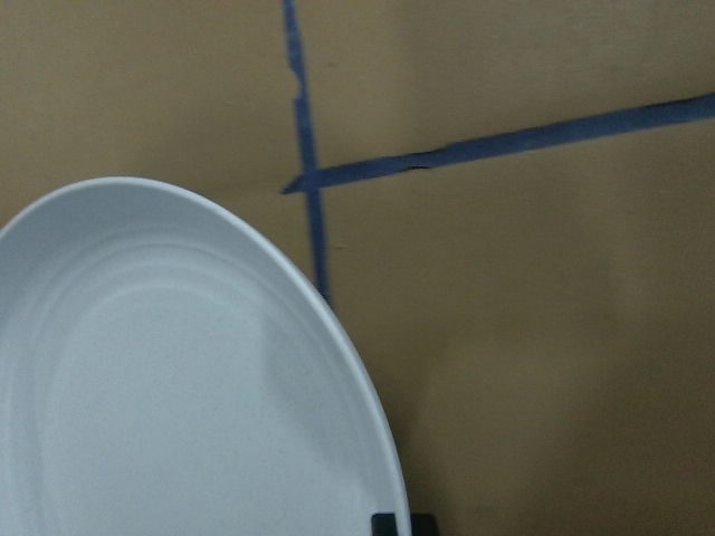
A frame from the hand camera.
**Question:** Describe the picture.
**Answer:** A pale plate or shallow bowl fills the lower left, over a brown surface marked with strips of blue tape.

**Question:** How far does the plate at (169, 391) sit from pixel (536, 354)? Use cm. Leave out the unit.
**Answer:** 16.0

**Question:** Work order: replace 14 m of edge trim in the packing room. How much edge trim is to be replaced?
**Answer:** The work order calls for 14 m of edge trim.

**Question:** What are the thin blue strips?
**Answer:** Strips of tape

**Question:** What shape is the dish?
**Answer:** It looks round, with a raised, curved rim.

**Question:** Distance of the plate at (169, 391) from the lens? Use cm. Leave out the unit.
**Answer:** 20.3

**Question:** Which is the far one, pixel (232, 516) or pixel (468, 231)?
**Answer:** pixel (468, 231)

